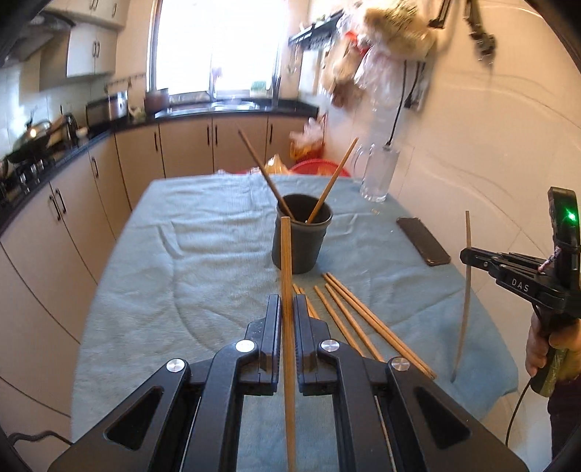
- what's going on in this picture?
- a kitchen with a blue-covered table holding a dark cup and several long wooden sticks, with black gripper-like arms in the foreground and a hand holding a black device on the right.
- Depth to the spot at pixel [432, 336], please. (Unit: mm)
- approximately 273 mm
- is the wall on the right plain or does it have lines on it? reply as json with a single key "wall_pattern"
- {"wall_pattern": "tiled with visible diagonal grout lines"}
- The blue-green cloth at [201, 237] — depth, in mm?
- approximately 393 mm
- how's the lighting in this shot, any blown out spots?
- it's bright overall, with the window at the back washed out to white.
